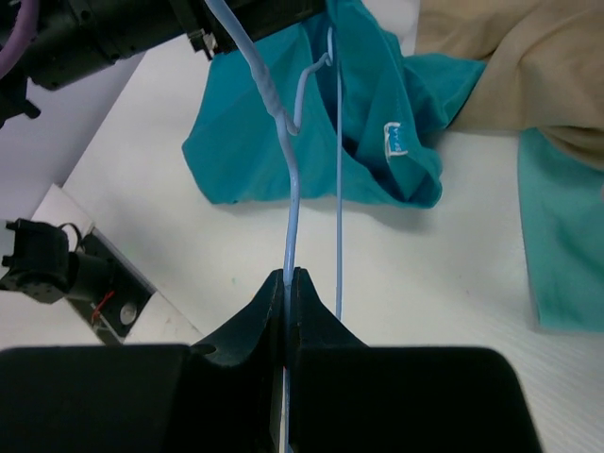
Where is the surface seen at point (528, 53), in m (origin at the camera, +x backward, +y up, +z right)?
(-0.302, 0.144, 0.184)

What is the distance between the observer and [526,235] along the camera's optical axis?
31.6cm

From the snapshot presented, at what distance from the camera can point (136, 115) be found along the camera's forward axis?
65.1 centimetres

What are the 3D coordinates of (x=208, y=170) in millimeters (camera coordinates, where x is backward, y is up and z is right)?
(-462, 73, -118)

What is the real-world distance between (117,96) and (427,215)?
0.647 m

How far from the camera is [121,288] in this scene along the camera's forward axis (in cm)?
52.9

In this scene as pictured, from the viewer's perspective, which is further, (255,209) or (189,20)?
(255,209)

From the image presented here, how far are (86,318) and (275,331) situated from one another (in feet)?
1.888

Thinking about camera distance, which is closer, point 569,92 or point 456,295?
point 569,92

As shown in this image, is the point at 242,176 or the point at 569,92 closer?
the point at 569,92

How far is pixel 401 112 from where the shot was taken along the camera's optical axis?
279 millimetres

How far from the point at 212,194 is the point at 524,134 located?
348 millimetres

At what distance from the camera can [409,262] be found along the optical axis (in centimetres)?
35.8

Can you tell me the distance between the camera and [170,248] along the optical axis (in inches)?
20.25

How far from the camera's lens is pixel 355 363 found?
0.033m

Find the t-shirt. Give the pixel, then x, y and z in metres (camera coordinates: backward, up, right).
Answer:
(274, 160), at (-0.421, 0.077, -0.033)

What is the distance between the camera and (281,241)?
0.434m

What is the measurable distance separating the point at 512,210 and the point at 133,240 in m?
0.496
